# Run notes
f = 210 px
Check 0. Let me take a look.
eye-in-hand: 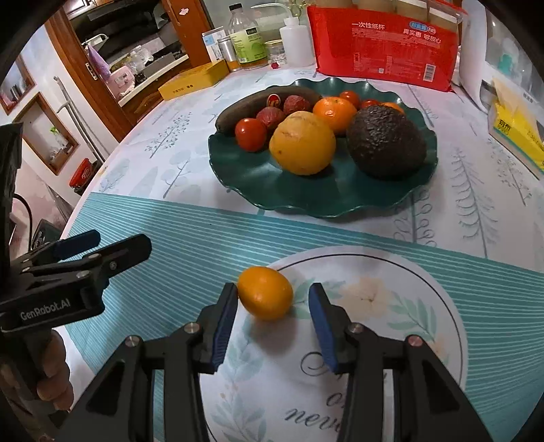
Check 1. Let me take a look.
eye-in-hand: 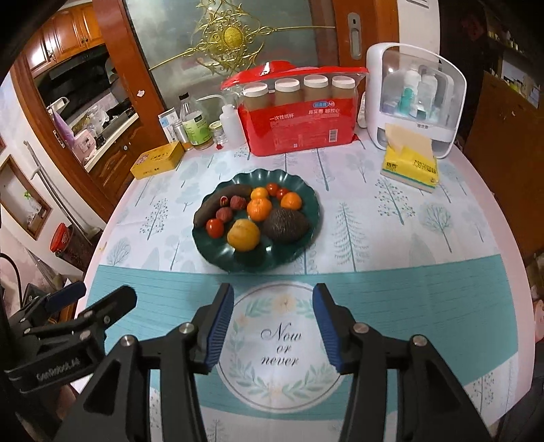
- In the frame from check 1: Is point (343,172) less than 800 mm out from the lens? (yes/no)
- Yes
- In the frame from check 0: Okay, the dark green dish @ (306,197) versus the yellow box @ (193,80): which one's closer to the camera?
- The dark green dish
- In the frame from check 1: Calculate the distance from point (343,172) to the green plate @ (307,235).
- 204 mm
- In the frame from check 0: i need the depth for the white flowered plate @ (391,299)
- 118 mm
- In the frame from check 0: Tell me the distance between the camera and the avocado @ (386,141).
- 123 mm
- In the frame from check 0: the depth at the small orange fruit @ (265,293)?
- 112 mm
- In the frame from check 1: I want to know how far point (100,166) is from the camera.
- 1008 mm
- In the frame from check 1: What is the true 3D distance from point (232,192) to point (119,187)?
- 1355 mm
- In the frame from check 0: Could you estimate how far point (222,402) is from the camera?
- 107 mm
